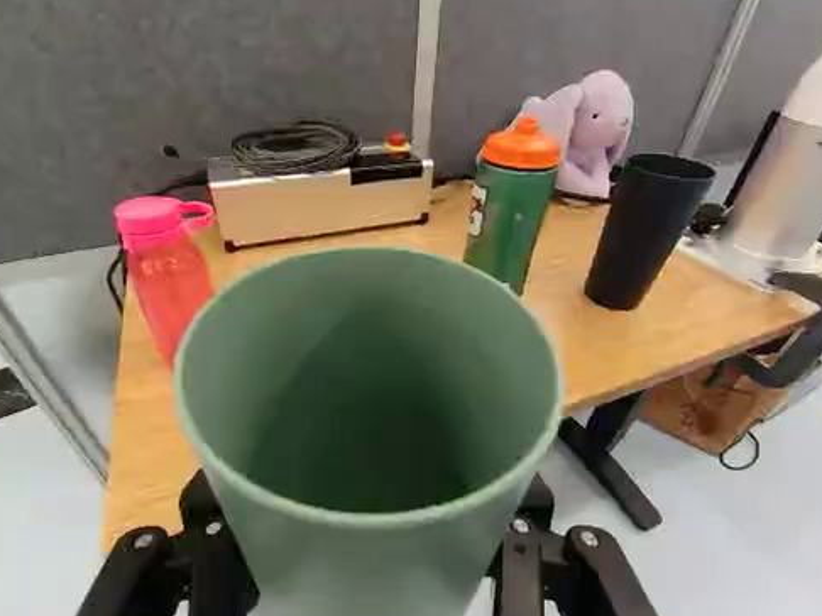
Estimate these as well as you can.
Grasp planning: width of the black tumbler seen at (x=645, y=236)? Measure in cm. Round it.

8 cm.

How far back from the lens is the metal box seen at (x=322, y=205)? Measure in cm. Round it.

65 cm.

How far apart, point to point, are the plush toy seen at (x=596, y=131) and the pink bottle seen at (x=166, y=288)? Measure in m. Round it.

0.76 m.

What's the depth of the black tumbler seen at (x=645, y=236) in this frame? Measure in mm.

458 mm.

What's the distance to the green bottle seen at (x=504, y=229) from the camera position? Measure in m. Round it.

0.40 m.

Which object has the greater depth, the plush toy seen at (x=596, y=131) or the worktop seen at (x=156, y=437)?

The plush toy.

